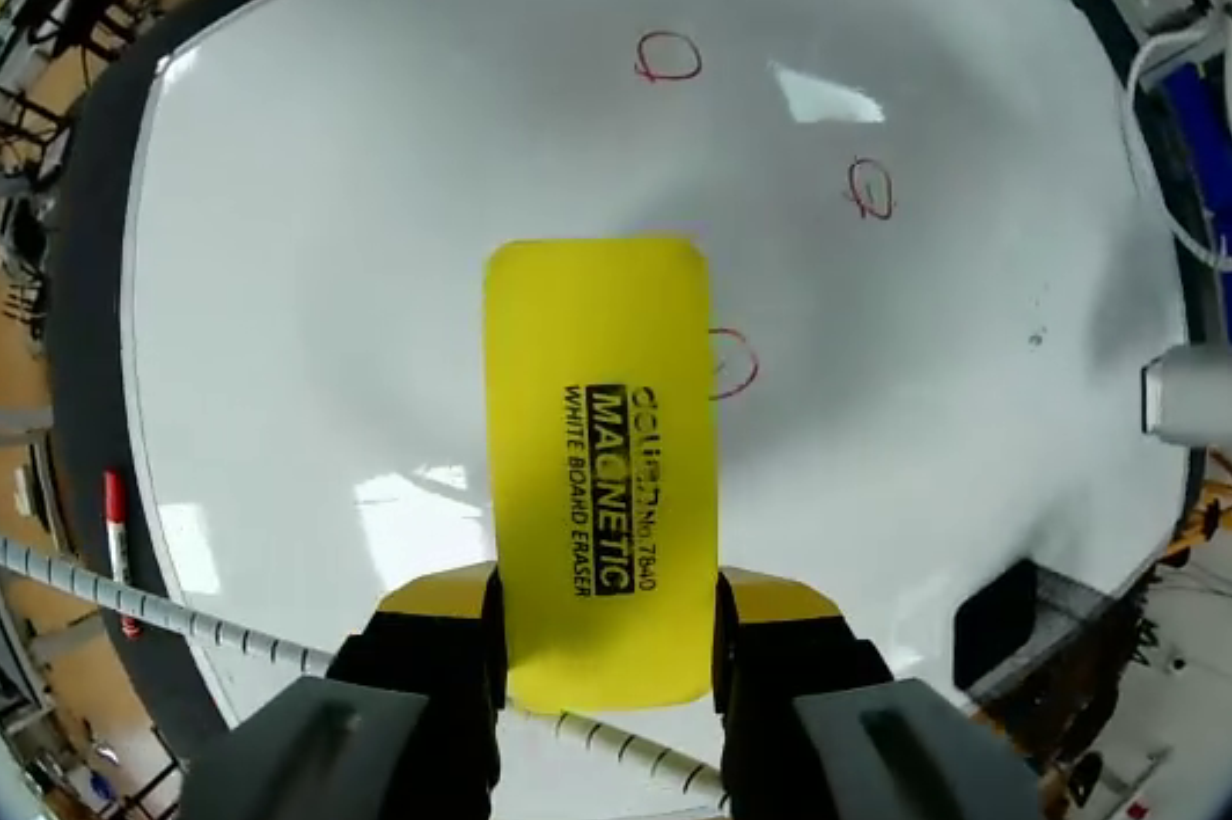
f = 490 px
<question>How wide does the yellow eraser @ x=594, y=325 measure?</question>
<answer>The width across the yellow eraser @ x=594, y=325 works out to 4.3 cm.</answer>
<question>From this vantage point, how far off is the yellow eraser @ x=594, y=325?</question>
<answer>The distance from the camera to the yellow eraser @ x=594, y=325 comes out to 9.5 cm.</answer>
